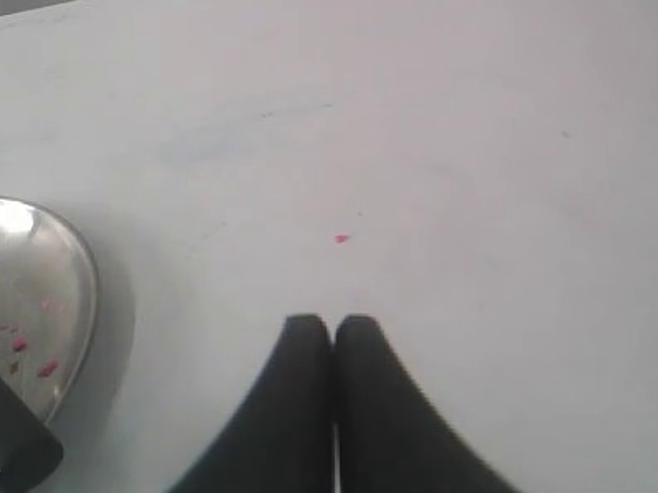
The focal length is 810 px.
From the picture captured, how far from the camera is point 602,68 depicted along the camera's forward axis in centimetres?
49.0

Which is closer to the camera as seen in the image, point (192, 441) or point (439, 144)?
point (192, 441)

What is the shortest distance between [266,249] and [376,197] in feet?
0.22

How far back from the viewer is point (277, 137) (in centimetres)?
48.9

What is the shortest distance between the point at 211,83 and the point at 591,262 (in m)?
0.30

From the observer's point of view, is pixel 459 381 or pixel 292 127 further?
pixel 292 127

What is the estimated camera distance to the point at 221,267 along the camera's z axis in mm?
410

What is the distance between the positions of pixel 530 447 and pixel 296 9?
1.375 feet

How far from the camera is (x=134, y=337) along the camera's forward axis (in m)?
0.38

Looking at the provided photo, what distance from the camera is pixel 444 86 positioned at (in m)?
0.50

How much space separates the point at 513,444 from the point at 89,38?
0.49m

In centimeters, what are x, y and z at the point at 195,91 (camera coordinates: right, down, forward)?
(-9.2, -10.6, 54.9)

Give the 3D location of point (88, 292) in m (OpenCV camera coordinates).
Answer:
(-0.116, 0.022, 0.396)

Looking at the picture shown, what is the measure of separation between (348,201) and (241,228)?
0.192 ft

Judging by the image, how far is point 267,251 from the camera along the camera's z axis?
413 mm

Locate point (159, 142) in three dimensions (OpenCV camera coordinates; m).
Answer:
(-0.107, -0.065, 0.508)

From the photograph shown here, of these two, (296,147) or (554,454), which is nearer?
(554,454)

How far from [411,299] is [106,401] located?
0.14m

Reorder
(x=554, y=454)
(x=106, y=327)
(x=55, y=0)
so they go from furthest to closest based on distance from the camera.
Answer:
(x=55, y=0)
(x=106, y=327)
(x=554, y=454)

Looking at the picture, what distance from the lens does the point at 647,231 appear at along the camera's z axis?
1.255 feet

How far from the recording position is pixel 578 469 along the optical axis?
0.30 m

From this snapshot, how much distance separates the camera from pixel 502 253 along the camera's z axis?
0.39m

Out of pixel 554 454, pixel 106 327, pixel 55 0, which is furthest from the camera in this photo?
pixel 55 0
